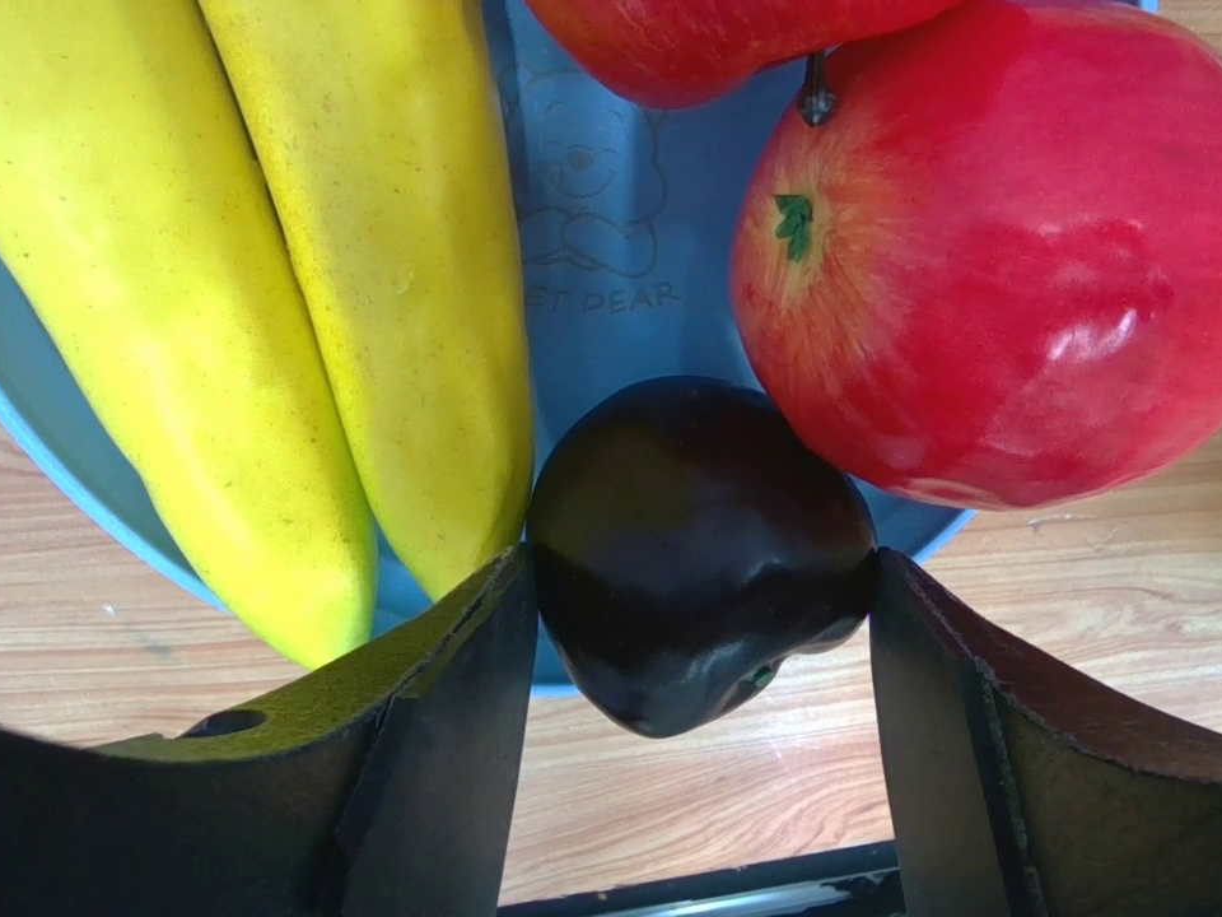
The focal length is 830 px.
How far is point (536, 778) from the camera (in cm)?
22.5
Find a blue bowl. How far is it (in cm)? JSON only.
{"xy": [649, 287], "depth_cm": 16.4}
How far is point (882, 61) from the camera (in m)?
0.107
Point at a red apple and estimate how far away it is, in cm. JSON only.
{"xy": [1032, 248], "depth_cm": 9.8}
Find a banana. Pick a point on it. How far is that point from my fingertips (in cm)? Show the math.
Where the fingertips would meet: pixel (707, 572), depth: about 14.9 cm
Banana: pixel (402, 305), depth: about 12.4 cm
Forward = object depth - fingertip depth = 12.4 - 14.9 = -2.5 cm
Right of the fingertips: about -4.6 cm
Down from the fingertips: about -4.3 cm
Straight-line distance = sqrt(forward^2 + right^2 + down^2) = sqrt((-2.5)^2 + (-4.6)^2 + (-4.3)^2) = 6.8 cm
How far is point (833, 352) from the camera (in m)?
0.113
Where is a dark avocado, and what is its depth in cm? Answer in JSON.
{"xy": [688, 507], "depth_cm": 13.1}
